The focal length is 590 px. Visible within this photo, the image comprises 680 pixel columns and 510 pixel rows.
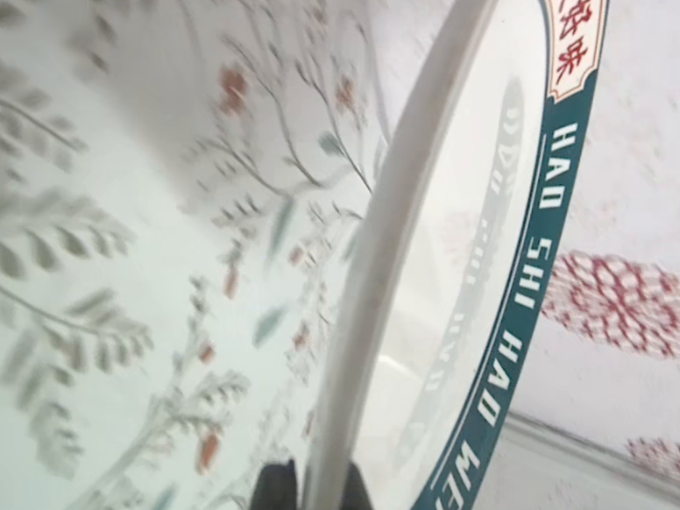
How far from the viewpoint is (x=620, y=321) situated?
0.549 meters

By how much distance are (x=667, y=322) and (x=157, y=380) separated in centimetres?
46.2

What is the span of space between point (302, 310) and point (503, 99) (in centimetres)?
15.4

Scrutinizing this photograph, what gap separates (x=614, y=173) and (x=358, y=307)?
1.118 feet

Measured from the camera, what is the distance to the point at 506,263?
0.201 meters

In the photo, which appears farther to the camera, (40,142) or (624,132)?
(624,132)

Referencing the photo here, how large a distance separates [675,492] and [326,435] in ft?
3.157

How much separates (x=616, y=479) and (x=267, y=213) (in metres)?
0.858

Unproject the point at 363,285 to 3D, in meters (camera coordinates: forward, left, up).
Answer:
(0.075, -0.002, -0.003)

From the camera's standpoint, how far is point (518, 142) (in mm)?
171

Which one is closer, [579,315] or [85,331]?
[85,331]

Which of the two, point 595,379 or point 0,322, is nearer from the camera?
point 0,322

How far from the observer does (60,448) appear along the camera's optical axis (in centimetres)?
15.1

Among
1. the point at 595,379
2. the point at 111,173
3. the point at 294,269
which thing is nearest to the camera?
the point at 111,173

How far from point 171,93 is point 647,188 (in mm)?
320

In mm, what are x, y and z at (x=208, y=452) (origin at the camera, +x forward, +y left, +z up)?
(228, 50, -67)

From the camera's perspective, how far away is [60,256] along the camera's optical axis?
0.427ft

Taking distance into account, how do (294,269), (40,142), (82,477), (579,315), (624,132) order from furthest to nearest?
(579,315) → (624,132) → (294,269) → (82,477) → (40,142)

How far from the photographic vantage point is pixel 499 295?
8.04 inches

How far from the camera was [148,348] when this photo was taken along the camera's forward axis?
0.569 ft

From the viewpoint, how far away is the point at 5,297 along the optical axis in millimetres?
121

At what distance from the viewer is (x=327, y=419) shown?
7.7 cm

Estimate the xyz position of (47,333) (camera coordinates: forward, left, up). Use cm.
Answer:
(13.5, 6.7, -1.6)
